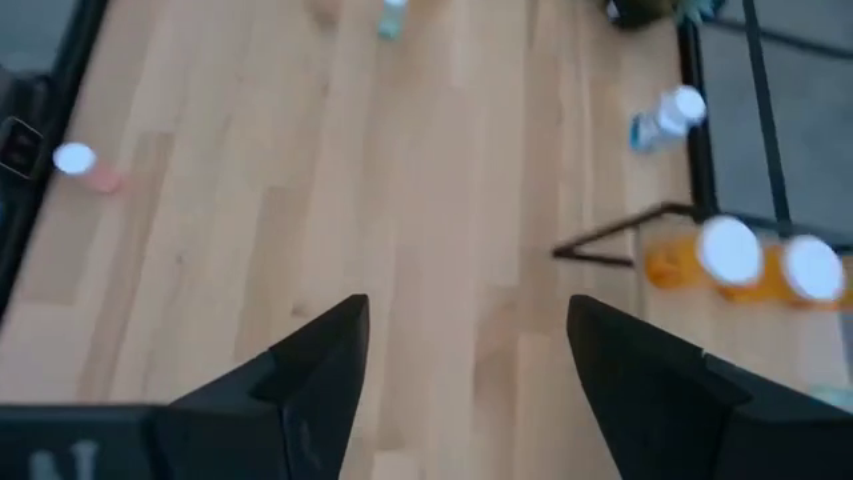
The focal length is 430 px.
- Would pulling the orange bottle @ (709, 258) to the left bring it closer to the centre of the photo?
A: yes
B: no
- A
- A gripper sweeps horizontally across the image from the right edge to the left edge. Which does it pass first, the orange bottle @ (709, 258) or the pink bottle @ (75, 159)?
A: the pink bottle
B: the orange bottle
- B
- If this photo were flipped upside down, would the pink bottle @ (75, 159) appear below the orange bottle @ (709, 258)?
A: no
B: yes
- B
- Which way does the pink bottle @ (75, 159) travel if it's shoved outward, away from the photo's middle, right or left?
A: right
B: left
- B
